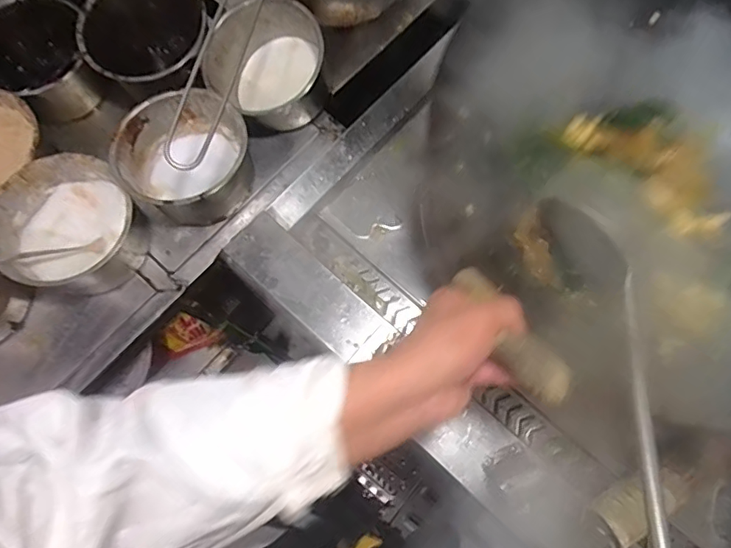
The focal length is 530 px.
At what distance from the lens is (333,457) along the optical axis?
338 millimetres

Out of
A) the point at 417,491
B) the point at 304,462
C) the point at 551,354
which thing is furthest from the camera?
the point at 417,491

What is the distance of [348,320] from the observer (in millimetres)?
646

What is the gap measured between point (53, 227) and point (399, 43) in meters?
0.501

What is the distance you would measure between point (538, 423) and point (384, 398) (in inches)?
14.95

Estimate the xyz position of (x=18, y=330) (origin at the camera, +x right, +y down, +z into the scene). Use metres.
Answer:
(-0.414, 0.067, 0.655)

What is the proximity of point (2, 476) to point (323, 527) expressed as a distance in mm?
1165

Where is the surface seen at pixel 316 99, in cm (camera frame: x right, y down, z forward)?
(-6.5, -23.4, 70.3)

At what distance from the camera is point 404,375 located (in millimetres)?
346

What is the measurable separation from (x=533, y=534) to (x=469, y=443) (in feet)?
0.367

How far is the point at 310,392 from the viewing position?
0.340m

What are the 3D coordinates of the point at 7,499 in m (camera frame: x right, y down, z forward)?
(-0.176, 0.111, 0.273)

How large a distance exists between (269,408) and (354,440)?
0.187 feet

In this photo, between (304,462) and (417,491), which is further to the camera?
(417,491)

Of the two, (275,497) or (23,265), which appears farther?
(23,265)

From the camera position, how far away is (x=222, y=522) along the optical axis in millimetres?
330

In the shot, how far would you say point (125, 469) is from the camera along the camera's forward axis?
293mm

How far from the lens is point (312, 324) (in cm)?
64.2

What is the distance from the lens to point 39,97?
66.7 cm

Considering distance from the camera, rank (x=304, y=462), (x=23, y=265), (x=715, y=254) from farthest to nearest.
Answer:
(x=23, y=265), (x=715, y=254), (x=304, y=462)

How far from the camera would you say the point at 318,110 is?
2.325 feet

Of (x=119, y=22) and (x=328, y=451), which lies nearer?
(x=328, y=451)

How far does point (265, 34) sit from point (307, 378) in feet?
1.760
